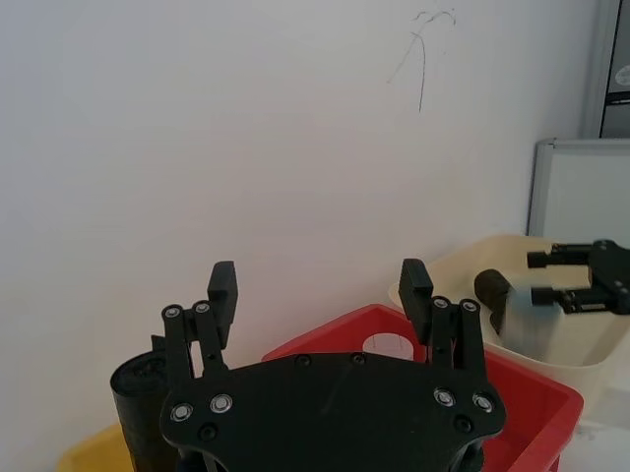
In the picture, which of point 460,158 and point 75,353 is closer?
point 75,353

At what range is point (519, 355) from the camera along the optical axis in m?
0.37

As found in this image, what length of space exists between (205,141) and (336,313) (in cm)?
30.4

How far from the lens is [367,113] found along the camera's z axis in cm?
52.9

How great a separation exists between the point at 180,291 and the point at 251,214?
0.375 feet

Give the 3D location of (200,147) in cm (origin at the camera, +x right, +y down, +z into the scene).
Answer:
(-11.7, -9.5, 39.4)

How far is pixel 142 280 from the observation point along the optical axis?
0.39m

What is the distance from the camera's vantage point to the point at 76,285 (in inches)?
13.72

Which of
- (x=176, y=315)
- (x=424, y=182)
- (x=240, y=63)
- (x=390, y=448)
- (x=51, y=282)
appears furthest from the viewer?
(x=424, y=182)

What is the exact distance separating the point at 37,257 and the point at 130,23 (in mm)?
217

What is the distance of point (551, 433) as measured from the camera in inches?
11.31

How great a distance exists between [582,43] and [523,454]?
3.313 feet

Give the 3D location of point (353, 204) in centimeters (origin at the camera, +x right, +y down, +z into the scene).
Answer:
(5.4, -5.1, 54.6)

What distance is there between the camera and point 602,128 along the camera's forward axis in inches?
39.24

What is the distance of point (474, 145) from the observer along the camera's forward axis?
2.327ft

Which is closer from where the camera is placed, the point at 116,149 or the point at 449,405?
the point at 449,405

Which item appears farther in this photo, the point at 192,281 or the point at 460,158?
the point at 460,158

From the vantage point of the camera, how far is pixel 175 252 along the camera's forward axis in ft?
1.31

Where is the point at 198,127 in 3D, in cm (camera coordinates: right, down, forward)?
(-11.8, -11.4, 38.9)

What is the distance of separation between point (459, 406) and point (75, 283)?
0.35m

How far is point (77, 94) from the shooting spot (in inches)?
12.60

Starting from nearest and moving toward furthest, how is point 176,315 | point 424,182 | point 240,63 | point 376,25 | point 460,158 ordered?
1. point 176,315
2. point 240,63
3. point 376,25
4. point 424,182
5. point 460,158

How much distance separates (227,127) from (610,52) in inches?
40.75
